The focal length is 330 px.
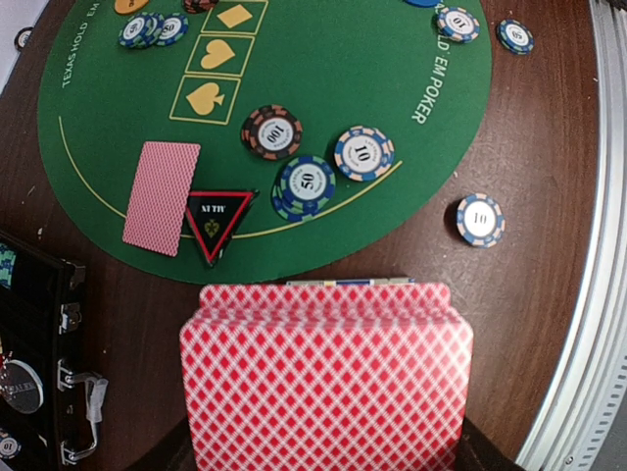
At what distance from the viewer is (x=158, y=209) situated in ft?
0.785

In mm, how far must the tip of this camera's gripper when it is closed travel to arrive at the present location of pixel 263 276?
162

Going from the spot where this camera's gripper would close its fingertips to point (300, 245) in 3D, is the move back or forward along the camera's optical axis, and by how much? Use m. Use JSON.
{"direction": "forward", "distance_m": 0.152}

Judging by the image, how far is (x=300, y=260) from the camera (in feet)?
0.805

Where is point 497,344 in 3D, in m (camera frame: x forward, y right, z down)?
(0.245, 0.149, 0.084)

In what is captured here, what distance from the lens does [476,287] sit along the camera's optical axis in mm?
245

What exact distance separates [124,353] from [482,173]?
34.7cm

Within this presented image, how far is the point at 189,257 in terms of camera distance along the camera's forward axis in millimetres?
247

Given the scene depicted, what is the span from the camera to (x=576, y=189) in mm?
244

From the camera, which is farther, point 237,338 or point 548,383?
point 548,383

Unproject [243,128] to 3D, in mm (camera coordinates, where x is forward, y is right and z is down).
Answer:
(243, -62, -92)

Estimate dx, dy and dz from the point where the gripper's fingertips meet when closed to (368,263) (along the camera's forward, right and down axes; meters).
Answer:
(0.154, 0.034, -0.039)

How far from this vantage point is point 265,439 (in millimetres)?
63

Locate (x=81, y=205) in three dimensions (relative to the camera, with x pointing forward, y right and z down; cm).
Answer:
(24.9, -22.3, -3.7)

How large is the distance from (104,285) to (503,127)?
0.380m

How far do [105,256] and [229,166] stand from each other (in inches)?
5.53

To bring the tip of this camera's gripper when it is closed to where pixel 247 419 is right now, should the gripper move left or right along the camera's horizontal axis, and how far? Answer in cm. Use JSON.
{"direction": "left", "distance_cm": 1.7}

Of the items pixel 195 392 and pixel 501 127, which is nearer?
pixel 195 392

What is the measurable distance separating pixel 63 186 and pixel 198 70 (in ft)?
0.568

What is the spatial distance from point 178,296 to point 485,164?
0.275m

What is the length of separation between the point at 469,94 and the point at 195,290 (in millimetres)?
282

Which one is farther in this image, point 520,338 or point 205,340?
point 520,338

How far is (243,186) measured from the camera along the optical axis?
0.808 ft

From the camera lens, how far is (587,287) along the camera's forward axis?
24.3 cm

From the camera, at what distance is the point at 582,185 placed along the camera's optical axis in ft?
0.801
